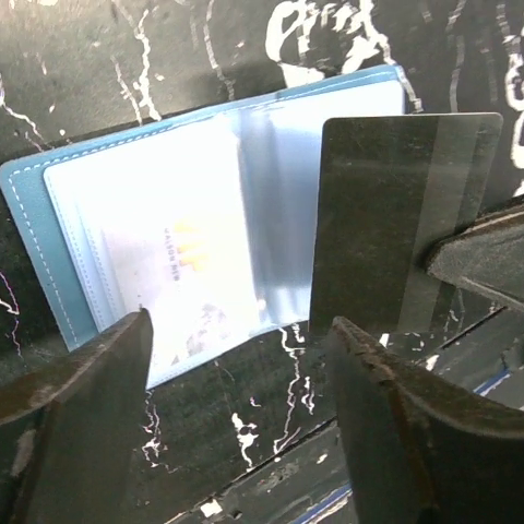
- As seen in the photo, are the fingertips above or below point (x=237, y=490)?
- Above.
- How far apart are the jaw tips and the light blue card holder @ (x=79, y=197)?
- Approx. 64 millimetres.
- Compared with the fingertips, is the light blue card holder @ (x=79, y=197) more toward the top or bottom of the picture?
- Top.
